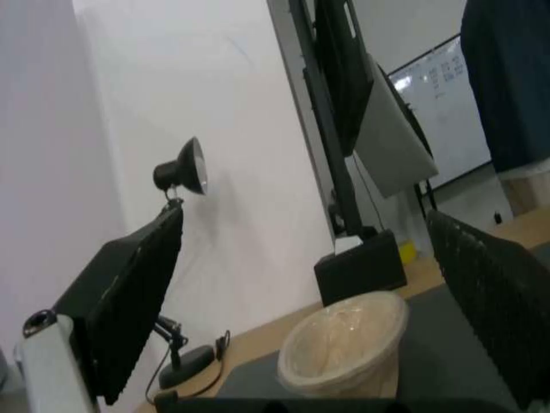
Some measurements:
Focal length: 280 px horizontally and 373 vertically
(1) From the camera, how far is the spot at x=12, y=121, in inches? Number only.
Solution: 33.0
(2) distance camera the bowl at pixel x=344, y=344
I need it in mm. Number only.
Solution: 403
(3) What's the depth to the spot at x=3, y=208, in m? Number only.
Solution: 0.784
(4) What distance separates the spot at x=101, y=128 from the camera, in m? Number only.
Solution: 1.058
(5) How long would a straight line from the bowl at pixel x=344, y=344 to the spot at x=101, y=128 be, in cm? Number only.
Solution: 107.9
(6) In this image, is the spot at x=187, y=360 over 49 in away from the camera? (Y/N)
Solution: N
